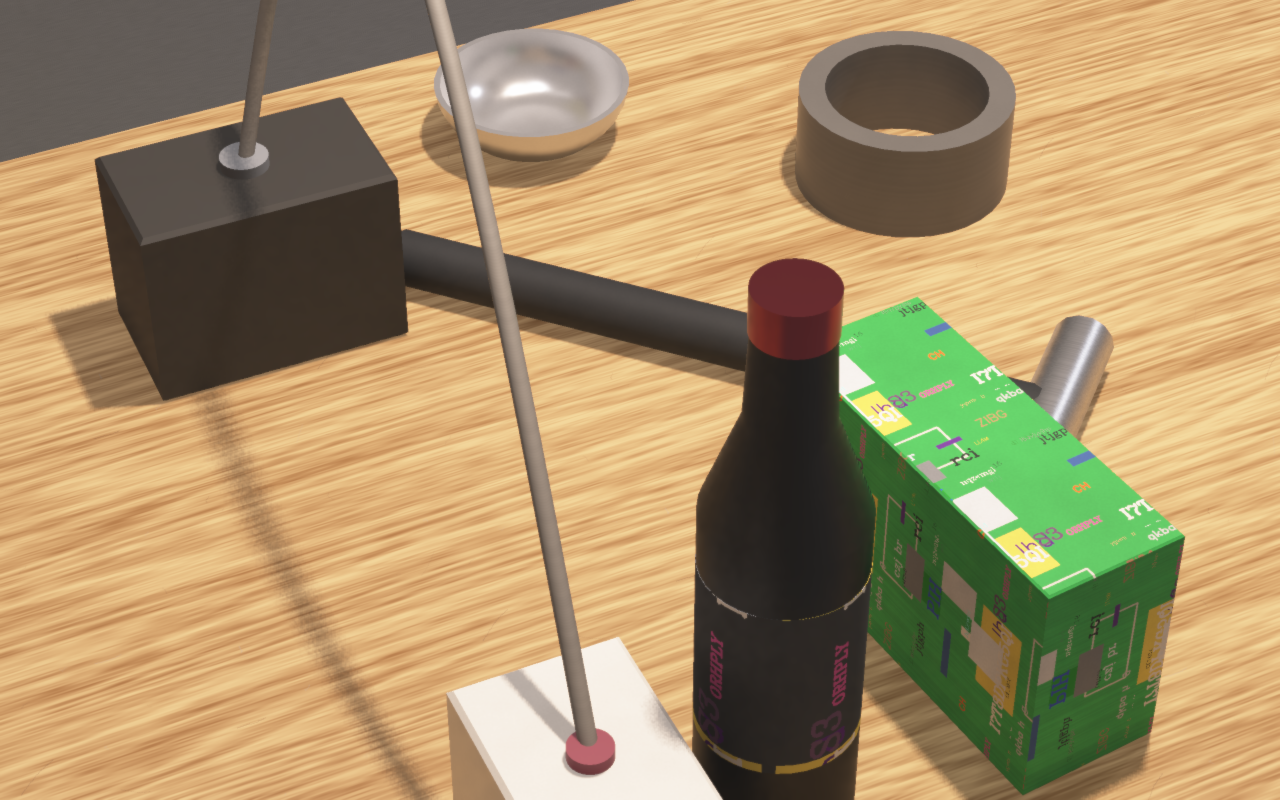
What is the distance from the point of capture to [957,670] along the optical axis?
100.8 cm

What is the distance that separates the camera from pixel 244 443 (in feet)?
3.768

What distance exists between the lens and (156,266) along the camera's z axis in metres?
1.123

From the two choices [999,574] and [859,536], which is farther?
[999,574]

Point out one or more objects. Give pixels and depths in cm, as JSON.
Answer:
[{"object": "bottle", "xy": [784, 560], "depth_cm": 88.9}, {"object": "bowl", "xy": [538, 92], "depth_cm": 133.9}]

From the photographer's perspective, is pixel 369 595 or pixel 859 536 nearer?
pixel 859 536

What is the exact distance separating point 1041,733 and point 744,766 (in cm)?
11.1

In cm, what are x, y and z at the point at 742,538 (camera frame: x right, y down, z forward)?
(3.3, 4.5, 89.1)

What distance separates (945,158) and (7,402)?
16.81 inches

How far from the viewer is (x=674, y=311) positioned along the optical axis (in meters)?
1.177

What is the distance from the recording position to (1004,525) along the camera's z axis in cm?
96.0

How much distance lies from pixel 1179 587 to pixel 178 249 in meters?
0.427

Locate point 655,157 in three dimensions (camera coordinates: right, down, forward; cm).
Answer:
(0.7, -11.6, 130.7)

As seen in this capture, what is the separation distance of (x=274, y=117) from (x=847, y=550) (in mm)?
402

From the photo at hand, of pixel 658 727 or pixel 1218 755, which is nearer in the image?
pixel 658 727

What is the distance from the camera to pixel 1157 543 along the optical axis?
0.953 m

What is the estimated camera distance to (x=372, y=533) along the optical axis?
1.106 metres

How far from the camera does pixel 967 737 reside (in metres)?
1.019
